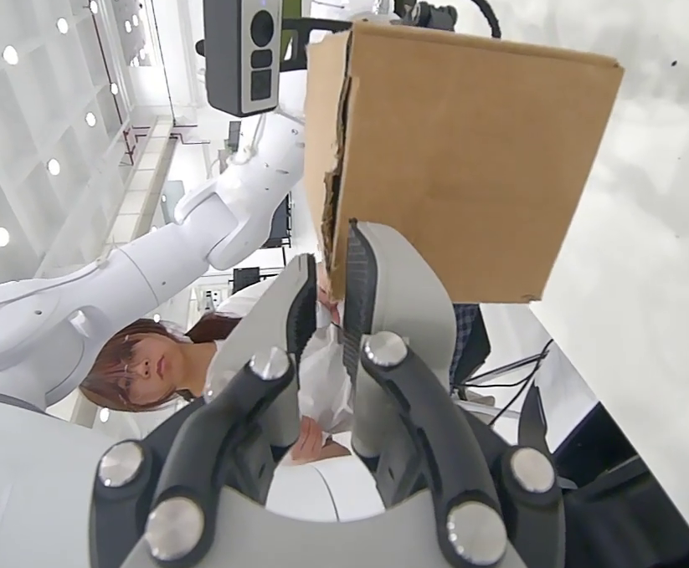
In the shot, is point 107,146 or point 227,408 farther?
point 107,146

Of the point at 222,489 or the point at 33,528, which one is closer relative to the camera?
the point at 222,489

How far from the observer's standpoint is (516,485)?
6.8 centimetres

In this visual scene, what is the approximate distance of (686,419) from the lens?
23.6 cm

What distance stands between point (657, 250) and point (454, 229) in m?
0.20

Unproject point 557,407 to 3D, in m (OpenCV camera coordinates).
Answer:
(0.411, 0.243, 0.778)

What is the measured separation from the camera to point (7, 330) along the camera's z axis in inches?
15.22

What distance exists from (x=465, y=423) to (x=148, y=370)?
81.9cm

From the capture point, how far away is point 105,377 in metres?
0.74

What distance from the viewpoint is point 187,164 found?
639.9 cm

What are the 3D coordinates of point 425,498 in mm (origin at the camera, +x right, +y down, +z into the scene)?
(13, 34, 65)

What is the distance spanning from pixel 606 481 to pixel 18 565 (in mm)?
753

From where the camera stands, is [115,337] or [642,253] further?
[115,337]

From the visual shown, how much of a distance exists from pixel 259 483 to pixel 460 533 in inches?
1.71

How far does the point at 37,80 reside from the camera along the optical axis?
4598mm

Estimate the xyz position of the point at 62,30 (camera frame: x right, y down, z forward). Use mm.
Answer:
(-3923, -3485, 4995)

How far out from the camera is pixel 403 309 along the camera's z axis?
9.9cm

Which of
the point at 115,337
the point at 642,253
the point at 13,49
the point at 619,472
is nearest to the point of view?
the point at 642,253

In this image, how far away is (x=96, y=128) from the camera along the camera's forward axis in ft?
19.18

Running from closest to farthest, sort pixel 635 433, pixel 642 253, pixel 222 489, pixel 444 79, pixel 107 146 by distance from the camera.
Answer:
1. pixel 222 489
2. pixel 444 79
3. pixel 642 253
4. pixel 635 433
5. pixel 107 146

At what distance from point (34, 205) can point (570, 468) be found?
5.85 meters

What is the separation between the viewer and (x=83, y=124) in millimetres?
5509

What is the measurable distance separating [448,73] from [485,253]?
0.190ft
